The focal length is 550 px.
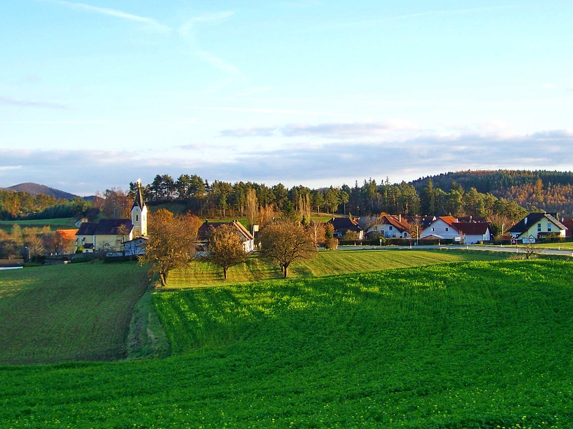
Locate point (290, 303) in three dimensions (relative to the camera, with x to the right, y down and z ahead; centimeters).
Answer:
(30, 653, 4093)

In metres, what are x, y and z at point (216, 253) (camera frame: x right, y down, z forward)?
(-7.50, 4.18, 59.99)

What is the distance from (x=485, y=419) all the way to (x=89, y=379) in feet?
56.5

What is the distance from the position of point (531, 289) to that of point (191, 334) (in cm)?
2273

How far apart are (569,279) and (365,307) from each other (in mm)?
14567

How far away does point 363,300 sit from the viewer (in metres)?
40.2

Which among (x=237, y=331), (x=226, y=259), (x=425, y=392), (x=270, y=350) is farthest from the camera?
(x=226, y=259)

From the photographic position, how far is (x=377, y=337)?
30687mm

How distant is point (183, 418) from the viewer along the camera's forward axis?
17.9m

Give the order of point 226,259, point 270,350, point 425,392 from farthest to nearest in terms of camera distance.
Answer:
point 226,259, point 270,350, point 425,392

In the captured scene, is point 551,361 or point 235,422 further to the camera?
point 551,361

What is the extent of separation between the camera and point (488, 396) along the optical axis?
60.1 feet

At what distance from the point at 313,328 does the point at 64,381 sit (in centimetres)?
1417

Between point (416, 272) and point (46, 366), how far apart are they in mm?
29831

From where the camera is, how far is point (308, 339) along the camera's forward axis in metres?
31.2

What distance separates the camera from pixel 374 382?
21503 millimetres

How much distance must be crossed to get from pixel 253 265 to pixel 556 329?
42.1 meters

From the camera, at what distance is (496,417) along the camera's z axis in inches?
621

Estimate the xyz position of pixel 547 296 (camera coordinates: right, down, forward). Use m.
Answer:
(16.51, 5.21, 35.12)

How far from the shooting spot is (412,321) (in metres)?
33.3

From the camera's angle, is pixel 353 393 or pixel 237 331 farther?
pixel 237 331

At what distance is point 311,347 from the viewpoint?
29.3 m

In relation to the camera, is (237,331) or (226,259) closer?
(237,331)
